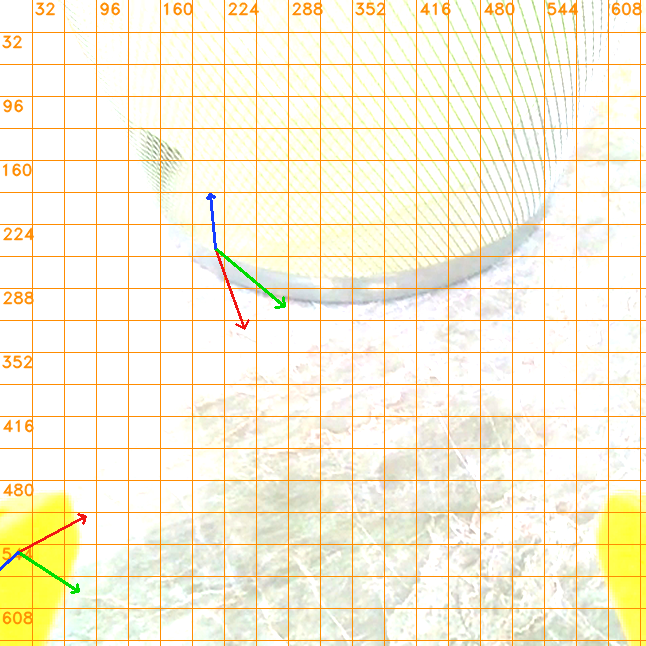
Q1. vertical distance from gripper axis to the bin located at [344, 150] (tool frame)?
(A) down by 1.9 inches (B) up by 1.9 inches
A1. (B) up by 1.9 inches

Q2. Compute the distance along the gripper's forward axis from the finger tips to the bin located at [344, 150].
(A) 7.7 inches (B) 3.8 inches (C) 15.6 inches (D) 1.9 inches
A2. (B) 3.8 inches

